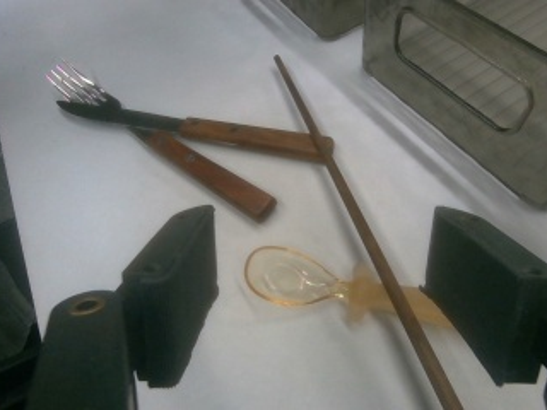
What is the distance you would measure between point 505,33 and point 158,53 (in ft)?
0.802

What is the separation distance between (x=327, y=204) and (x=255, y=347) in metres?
0.084

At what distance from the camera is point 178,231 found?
0.086 metres

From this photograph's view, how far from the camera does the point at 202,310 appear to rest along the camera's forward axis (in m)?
0.088

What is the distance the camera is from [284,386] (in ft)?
0.537

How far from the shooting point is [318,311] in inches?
7.01

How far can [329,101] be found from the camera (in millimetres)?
246

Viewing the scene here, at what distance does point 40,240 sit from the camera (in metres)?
0.224

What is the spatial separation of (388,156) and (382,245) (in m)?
0.058

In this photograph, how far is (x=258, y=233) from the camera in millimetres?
204

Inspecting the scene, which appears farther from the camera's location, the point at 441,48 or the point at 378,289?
the point at 441,48

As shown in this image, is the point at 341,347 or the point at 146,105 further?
the point at 146,105

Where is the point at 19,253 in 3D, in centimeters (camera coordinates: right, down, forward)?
(-22.5, 4.3, 33.6)

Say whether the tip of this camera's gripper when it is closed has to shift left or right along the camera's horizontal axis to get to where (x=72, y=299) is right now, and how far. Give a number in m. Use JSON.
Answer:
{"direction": "left", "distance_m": 0.050}

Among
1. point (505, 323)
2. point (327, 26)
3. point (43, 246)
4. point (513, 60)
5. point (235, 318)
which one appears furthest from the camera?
point (327, 26)

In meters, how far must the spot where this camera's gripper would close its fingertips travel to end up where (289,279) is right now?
0.083

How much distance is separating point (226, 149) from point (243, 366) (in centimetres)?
12.9

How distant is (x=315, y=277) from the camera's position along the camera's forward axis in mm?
187

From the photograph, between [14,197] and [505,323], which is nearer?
[505,323]

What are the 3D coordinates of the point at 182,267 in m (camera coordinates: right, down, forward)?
(-0.018, 0.012, 0.075)

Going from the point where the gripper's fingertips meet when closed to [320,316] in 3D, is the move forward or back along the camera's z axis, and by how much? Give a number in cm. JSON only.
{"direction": "forward", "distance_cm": 6.5}

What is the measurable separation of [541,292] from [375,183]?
0.146 metres

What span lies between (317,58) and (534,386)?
0.756 ft

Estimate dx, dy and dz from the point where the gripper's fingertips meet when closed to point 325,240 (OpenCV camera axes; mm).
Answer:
(14, 12, 84)

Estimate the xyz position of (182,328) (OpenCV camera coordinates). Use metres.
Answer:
(-0.018, 0.025, 0.075)

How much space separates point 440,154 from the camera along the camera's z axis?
0.212 metres

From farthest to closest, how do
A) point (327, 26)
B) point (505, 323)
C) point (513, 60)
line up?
point (327, 26) → point (513, 60) → point (505, 323)
